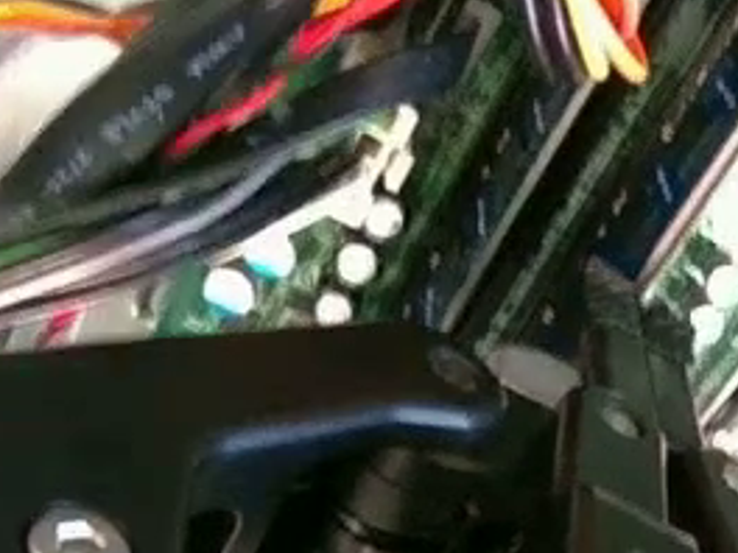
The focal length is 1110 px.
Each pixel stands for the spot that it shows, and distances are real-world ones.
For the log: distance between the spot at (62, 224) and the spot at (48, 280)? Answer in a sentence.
I'd say 0.6 centimeters.
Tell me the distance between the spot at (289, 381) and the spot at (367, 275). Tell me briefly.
Around 7.4 centimeters.
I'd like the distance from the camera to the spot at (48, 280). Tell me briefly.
Roughly 11.8 centimeters.
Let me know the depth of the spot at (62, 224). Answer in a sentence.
I'd say 12.0 centimeters.
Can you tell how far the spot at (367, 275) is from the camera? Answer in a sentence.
The depth is 17.4 centimeters.
